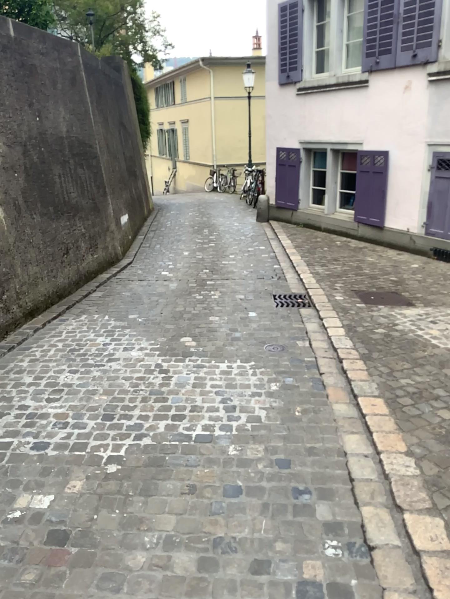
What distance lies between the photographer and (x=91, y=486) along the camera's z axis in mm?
2291

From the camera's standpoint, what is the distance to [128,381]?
3334 millimetres

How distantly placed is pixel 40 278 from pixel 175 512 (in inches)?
126

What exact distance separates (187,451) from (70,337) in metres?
1.94

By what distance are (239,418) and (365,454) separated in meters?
0.73

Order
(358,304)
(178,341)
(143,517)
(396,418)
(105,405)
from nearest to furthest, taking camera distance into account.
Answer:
(143,517)
(396,418)
(105,405)
(178,341)
(358,304)

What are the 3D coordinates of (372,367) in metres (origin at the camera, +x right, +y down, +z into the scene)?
(1.04, 0.52, 3.47)

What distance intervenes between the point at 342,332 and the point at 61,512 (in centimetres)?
268

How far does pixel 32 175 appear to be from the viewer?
15.5ft

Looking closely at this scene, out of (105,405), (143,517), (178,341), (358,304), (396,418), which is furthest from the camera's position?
(358,304)

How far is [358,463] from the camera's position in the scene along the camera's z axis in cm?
246

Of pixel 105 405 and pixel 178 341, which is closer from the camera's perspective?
pixel 105 405

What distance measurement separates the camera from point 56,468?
2.42 m

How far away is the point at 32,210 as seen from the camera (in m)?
4.66

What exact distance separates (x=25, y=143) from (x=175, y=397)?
299cm

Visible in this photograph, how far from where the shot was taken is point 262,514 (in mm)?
2129

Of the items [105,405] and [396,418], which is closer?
[396,418]

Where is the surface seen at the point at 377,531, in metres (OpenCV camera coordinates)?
(0.63, 0.98, 2.04)

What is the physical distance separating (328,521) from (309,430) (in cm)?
70

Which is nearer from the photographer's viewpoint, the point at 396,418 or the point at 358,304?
the point at 396,418

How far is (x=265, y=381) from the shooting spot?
11.0 ft

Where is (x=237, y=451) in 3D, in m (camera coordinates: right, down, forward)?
(0.07, 0.82, 2.57)

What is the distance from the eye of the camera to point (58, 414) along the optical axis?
292cm
